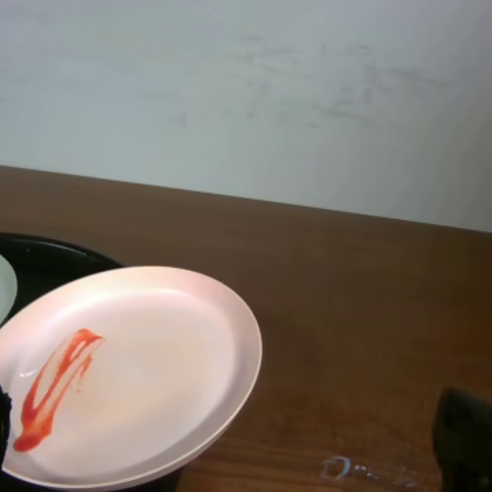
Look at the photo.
Measure the sideways offset of the white plate located at (x=155, y=398) from the jaws. No need to be exact. 41 mm left.
If the end effector travels 320 mm straight along where it's pointed, does it stop short of the white plate located at (x=155, y=398)? No.
